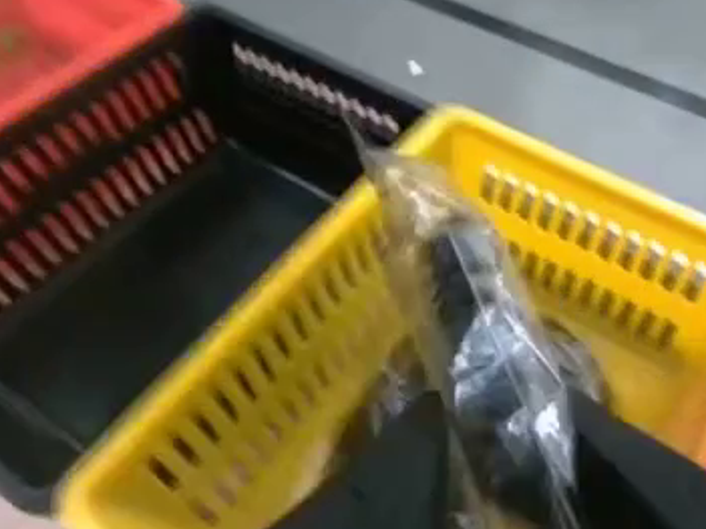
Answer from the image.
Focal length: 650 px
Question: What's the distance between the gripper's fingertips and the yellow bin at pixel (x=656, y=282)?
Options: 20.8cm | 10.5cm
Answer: 10.5cm

